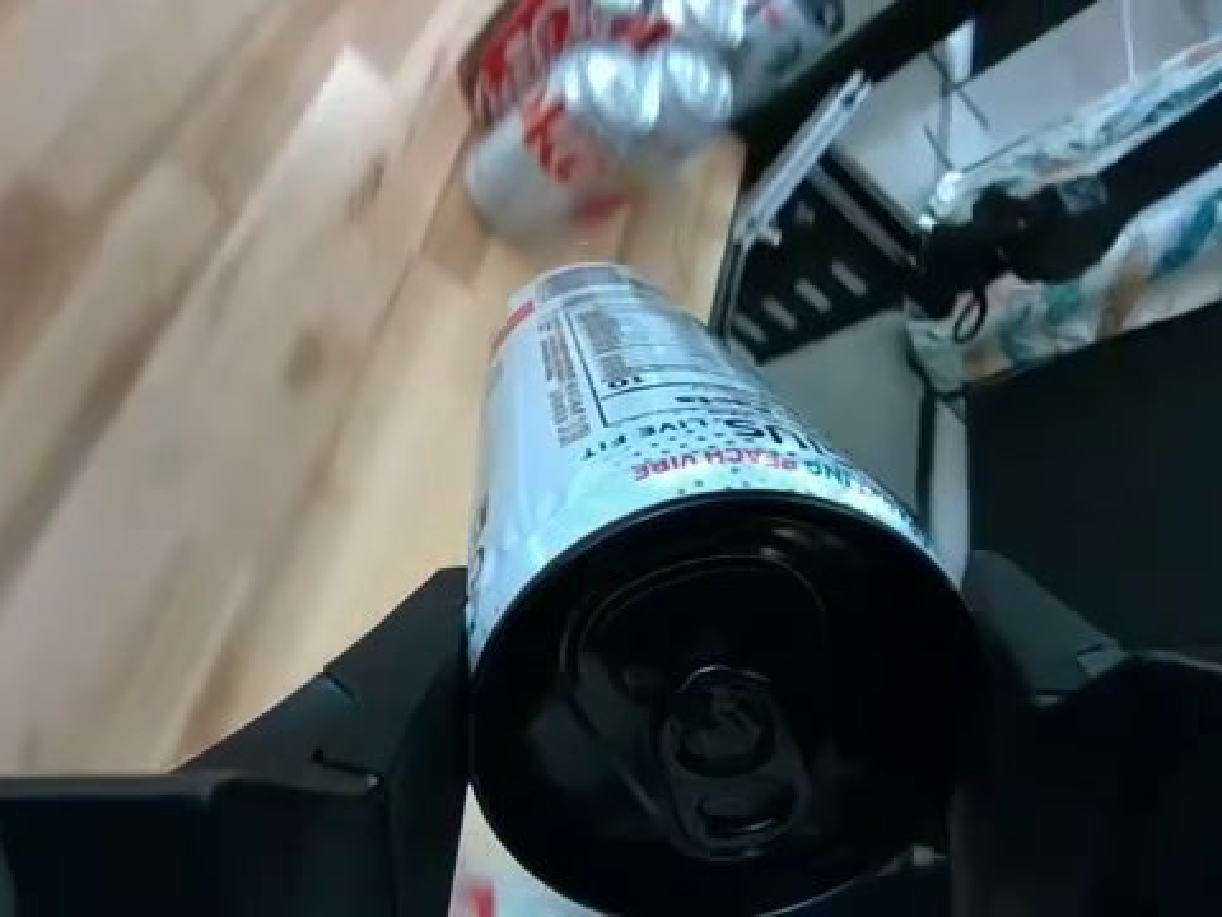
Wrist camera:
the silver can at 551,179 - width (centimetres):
12.8
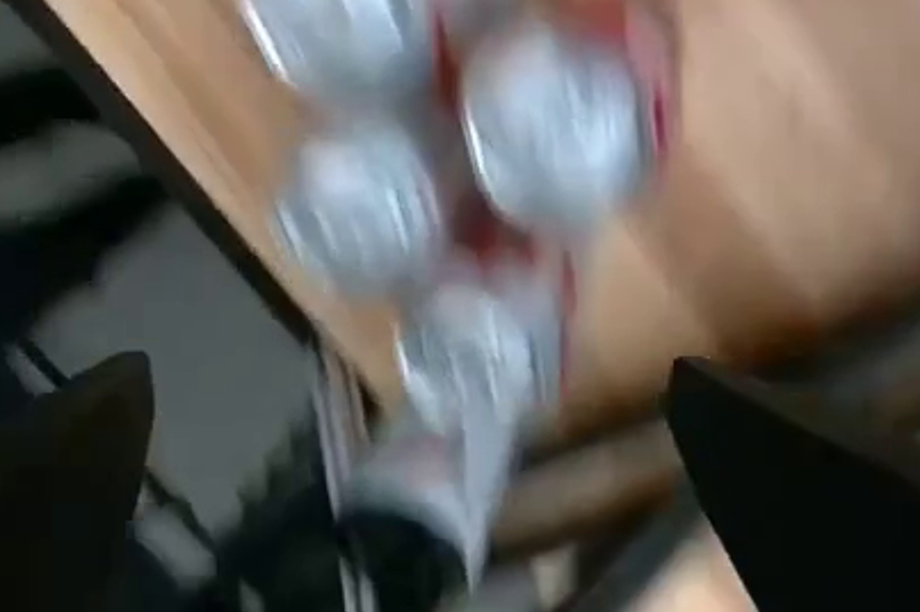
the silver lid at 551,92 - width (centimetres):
5.1
